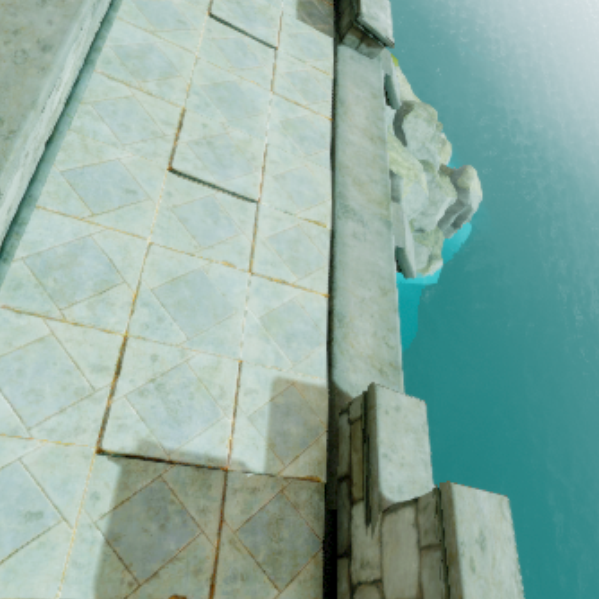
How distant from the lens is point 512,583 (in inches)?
143

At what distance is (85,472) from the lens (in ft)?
13.5

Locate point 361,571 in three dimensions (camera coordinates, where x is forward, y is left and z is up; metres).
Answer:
(4.25, -0.47, -1.88)

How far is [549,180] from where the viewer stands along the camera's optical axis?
67.3 m

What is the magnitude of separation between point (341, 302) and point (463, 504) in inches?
98.6

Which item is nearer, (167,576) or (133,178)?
(167,576)

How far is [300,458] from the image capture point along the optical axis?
4.83 meters

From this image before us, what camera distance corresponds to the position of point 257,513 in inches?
177

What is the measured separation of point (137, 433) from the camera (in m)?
4.35

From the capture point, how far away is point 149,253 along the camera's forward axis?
16.6ft

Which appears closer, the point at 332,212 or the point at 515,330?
the point at 332,212

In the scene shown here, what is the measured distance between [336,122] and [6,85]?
4.22 meters

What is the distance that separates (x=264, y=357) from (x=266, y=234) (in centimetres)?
130

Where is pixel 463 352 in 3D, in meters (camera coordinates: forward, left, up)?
(48.97, -14.40, -4.45)

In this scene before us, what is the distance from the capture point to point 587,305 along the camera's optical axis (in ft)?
186

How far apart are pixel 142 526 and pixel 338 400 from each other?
5.93 feet

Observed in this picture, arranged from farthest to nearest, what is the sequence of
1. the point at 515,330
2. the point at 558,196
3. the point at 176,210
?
the point at 558,196
the point at 515,330
the point at 176,210

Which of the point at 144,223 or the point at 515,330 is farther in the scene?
the point at 515,330

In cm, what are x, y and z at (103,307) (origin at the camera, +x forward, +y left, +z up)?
(464, 145, -3)

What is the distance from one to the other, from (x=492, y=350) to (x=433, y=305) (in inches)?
262

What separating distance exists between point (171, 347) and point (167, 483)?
997mm

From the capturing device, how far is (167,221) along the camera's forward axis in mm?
5291

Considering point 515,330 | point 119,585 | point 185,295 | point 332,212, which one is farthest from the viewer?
point 515,330
